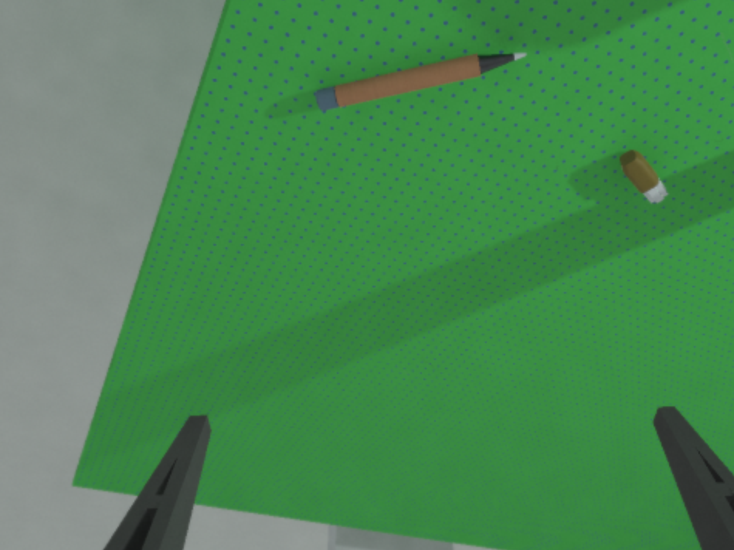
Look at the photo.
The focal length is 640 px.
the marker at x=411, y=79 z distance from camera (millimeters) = 350
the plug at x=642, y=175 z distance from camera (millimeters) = 393
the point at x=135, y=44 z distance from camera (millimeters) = 1025
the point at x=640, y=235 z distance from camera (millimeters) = 454
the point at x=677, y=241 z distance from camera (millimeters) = 458
